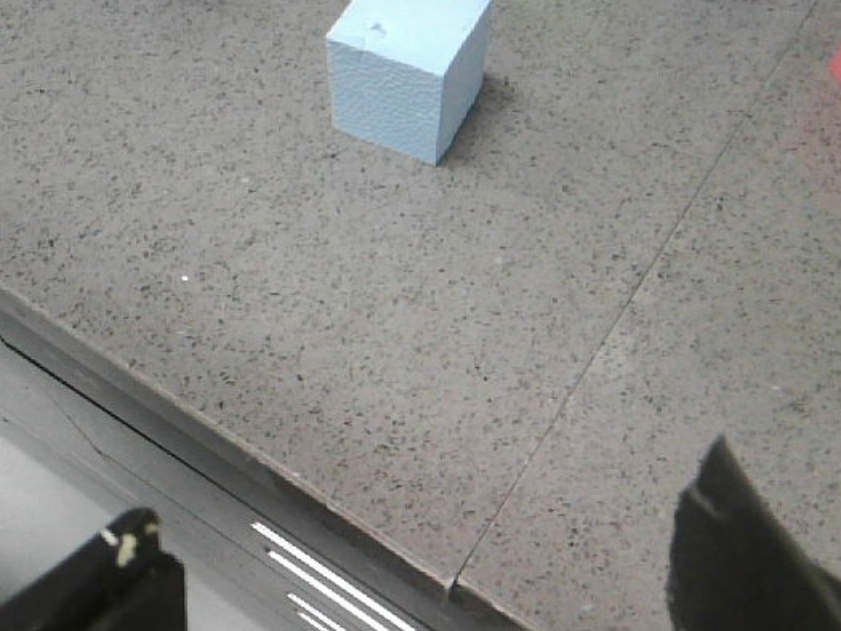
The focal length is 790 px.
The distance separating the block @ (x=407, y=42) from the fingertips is 11.7 inches.
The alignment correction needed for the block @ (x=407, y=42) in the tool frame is 0.2 inches left and 2.9 inches up.
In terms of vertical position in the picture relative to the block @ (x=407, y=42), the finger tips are further down.
